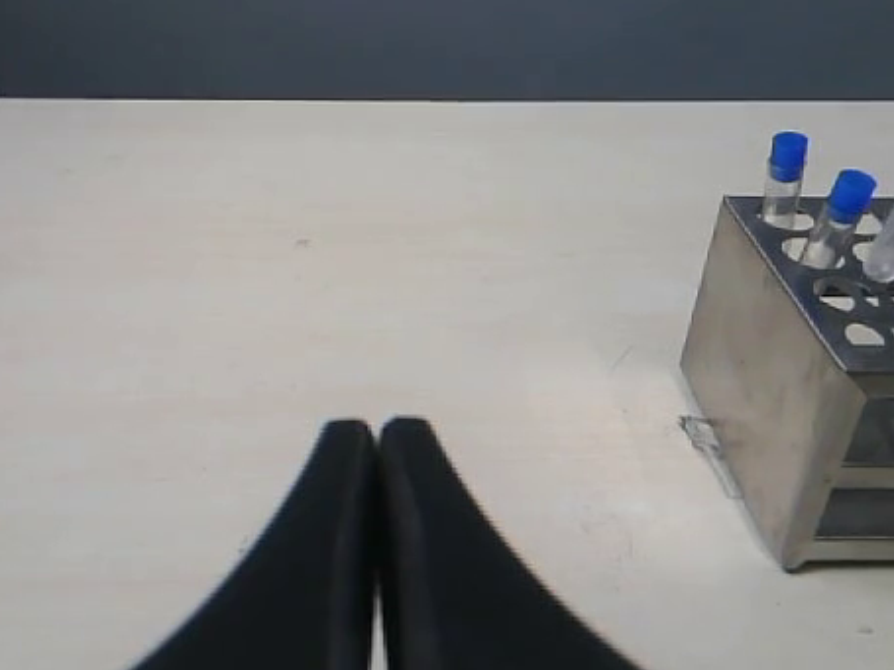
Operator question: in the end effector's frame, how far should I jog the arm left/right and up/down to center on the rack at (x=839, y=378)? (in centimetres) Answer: It's 14.9 centimetres to the right and 7.9 centimetres down.
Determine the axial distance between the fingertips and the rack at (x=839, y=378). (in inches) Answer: 6.8 inches or so.
